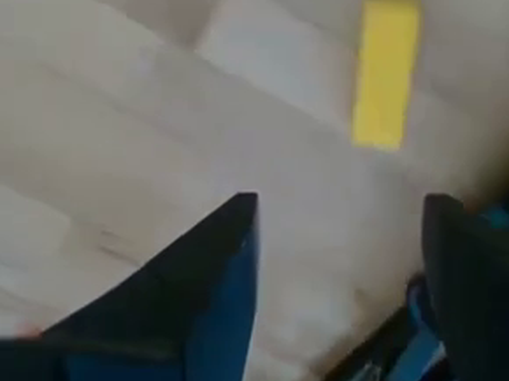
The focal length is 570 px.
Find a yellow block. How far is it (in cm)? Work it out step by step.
Position in the image: (390, 32)
Edges: (359, 69), (410, 73)
Size in the image = √((410 − 359)² + (73 − 69)²) = 51 px
Real size ≈ 2.4 cm
Distance = focal length × real size / size in the image = 570 × 2.4 / 51 = 26.8 cm
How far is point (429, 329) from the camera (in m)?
0.34
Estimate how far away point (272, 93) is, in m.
0.30
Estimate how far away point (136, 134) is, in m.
0.32
